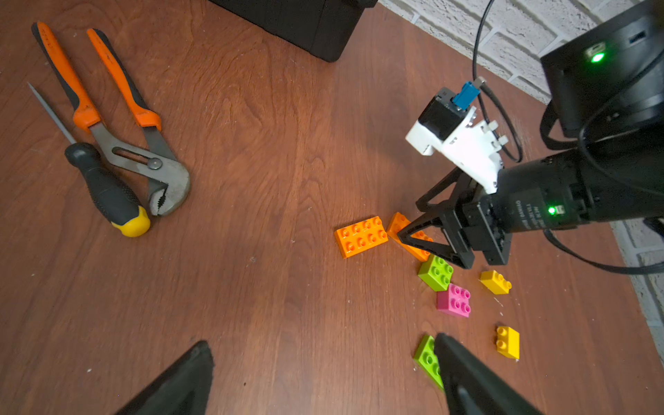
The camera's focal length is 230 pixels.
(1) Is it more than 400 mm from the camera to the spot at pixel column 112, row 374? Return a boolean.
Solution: false
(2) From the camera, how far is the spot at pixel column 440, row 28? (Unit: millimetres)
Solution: Roughly 556 mm from the viewpoint.
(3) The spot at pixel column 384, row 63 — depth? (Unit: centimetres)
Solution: Maybe 42.9 cm.
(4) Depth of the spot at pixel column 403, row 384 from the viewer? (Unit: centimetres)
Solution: 25.1 cm, roughly.
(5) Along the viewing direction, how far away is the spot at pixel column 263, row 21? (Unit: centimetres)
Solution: The depth is 33.4 cm.
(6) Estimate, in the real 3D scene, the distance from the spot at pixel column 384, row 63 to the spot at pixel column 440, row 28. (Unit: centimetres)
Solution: They're about 26.0 cm apart.
